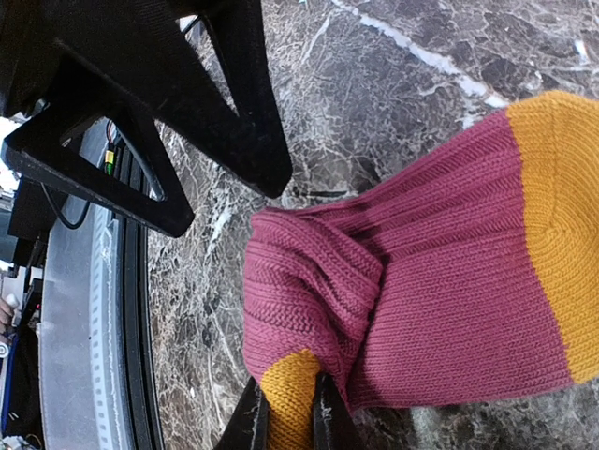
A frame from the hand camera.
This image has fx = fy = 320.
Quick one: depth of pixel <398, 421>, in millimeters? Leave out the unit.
83

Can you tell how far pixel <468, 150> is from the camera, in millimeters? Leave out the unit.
71

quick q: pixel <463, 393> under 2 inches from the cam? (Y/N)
N.

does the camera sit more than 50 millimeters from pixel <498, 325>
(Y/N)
Y.

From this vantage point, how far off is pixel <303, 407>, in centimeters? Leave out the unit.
7.1

